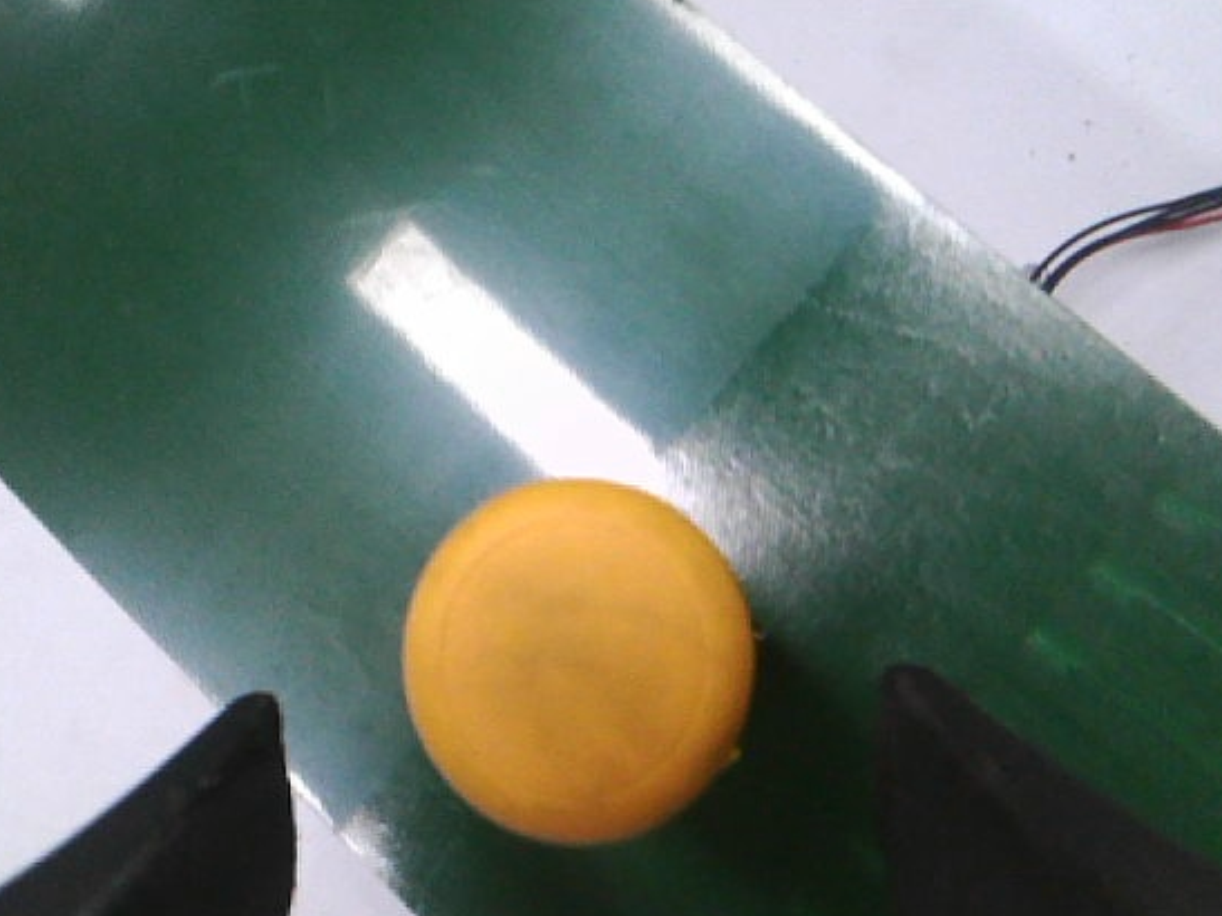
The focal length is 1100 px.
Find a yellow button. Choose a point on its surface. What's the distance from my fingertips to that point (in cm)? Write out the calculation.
Where the fingertips would meet: pixel (598, 769), depth ≈ 11.7 cm
Yellow button: pixel (579, 644), depth ≈ 13.6 cm
Ahead = object depth - fingertip depth = 13.6 - 11.7 = 1.9 cm
Right of the fingertips ≈ -0.2 cm
Down from the fingertips ≈ -1.0 cm
Total distance = sqrt(ahead^2 + right^2 + down^2) = sqrt(1.9^2 + (-0.2)^2 + (-1.0)^2) = 2.2 cm
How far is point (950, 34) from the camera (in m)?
0.264
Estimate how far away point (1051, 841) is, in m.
0.080
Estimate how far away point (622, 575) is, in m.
0.137
